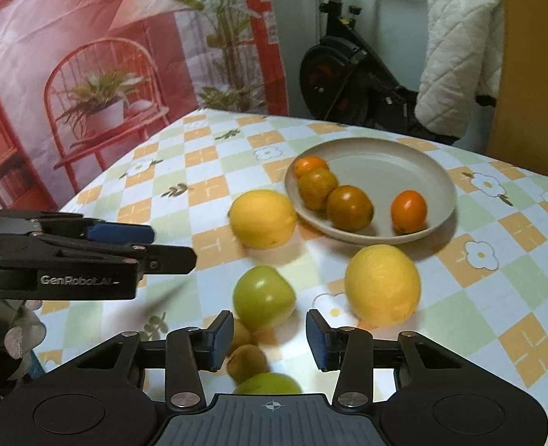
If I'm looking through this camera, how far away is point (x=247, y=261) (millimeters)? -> 271
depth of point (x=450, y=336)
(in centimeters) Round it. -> 18
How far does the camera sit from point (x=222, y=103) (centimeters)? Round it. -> 104
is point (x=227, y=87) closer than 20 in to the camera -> No.
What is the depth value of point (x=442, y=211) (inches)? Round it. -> 10
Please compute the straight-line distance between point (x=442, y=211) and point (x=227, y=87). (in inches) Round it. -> 38
